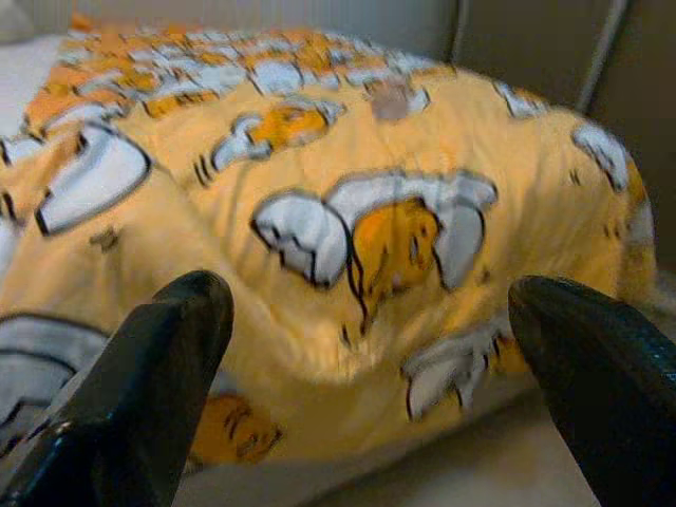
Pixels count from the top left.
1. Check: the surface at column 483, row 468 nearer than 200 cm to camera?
Yes.
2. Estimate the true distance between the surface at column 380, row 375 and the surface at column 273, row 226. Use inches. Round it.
9 in.
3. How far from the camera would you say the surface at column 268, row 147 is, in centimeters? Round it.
51 cm.
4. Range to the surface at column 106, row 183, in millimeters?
370 mm.
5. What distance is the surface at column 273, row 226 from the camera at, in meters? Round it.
0.43 m.
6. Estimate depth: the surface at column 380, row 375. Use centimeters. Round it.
50 cm.
